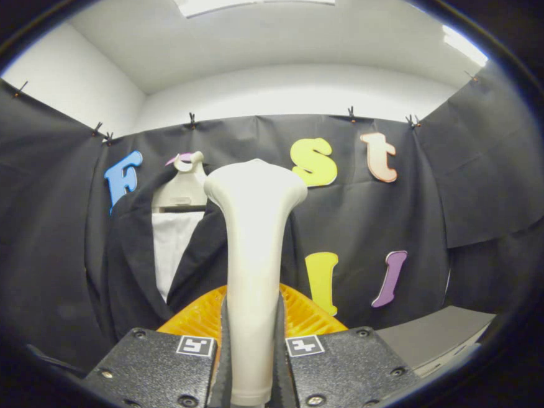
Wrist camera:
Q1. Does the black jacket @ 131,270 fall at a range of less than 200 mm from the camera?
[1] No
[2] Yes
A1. [1]

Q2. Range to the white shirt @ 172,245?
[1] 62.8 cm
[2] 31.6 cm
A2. [2]

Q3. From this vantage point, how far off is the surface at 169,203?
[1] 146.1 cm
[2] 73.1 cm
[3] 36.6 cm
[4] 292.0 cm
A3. [3]

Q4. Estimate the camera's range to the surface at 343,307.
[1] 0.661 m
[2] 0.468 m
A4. [1]

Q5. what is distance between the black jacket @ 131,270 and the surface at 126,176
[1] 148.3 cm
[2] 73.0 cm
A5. [2]

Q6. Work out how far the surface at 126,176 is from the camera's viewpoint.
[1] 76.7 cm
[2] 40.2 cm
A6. [1]

